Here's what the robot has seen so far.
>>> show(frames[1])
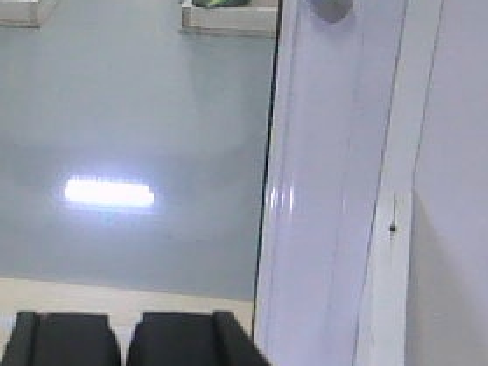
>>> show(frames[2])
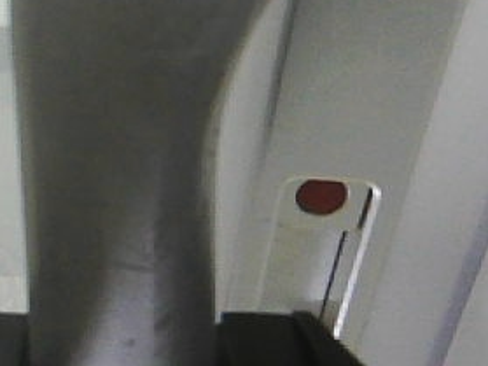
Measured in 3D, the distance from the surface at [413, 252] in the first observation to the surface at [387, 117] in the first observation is 149 millimeters.
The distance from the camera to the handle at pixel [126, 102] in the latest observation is 73 millimeters.
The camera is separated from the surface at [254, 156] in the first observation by 880 millimeters.
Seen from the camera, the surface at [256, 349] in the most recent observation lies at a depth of 103 millimeters.
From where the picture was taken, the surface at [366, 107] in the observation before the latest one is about 825 millimeters away.
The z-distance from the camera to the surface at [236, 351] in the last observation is 102 millimeters.
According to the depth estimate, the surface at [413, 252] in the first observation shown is 897 millimeters from the camera.
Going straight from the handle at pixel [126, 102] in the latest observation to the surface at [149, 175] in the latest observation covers 9 millimeters.
